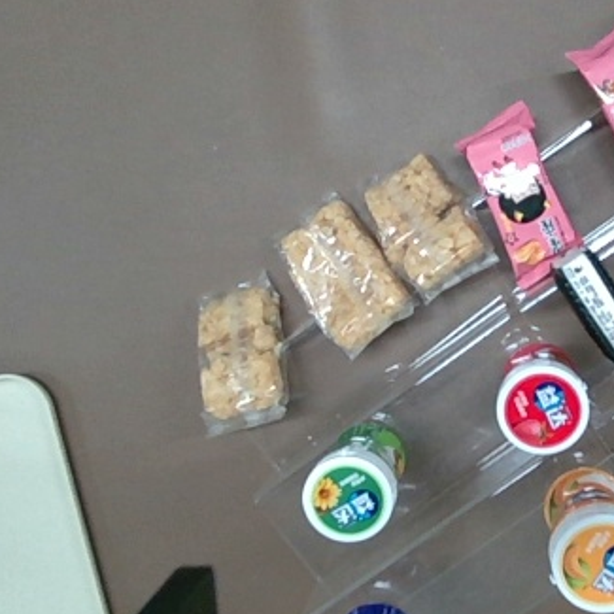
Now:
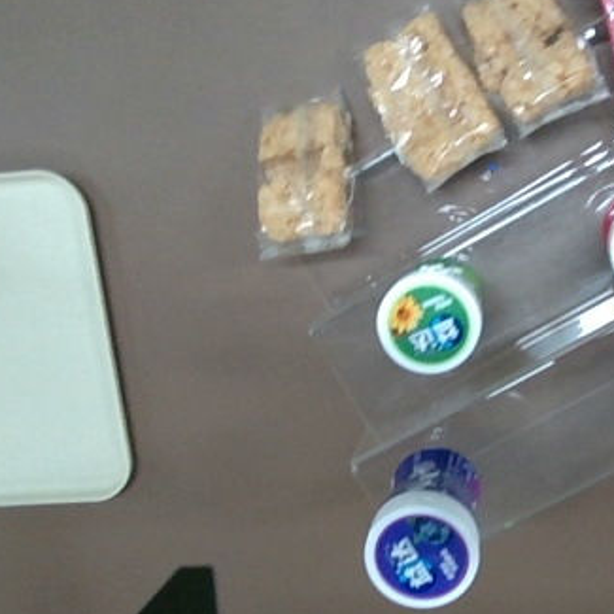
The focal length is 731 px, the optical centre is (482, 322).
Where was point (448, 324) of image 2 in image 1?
[364, 497]
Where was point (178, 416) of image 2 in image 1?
[151, 581]
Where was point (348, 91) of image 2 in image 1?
[273, 273]
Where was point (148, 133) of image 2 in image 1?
[100, 328]
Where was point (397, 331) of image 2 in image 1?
[321, 508]
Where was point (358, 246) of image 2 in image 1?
[296, 410]
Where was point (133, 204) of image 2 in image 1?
[92, 393]
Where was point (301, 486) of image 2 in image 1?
out of view
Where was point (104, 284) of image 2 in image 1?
[72, 467]
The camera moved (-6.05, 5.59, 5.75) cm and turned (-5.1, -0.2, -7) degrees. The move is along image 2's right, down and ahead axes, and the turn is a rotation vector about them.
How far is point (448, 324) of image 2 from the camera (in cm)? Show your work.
In image 1: (364, 497)
Lens distortion: small
Corrected for the turn = (364, 497) rotated by (5.1, 0.2, 7) degrees = (352, 414)
Shift in x = 352 - 448 = -96 px
Pixels from centre = 352 - 482 = -130 px
Depth = (focal length * move right - pixels from centre * move ahead) / shift = (731 * (-6.05) - (-130) * 5.75) / (-96) = (-4422.55 - (-747.5)) / (-96) = -3675.05 / (-96) = 38.3 cm
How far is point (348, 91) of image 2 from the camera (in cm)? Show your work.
In image 1: (273, 273)
Lens distortion: small
Corrected for the turn = (273, 273) rotated by (5.1, 0.2, 7) degrees = (285, 182)
Shift in y = 182 - 91 = 91 px
Pixels from centre = 182 - 322 = -140 px
Depth = (focal length * move down - pixels from centre * move ahead) / shift = (731 * 5.59 - (-140) * 5.75) / 91 = (4086.29 - (-805)) / 91 = 4891.29 / 91 = 53.8 cm
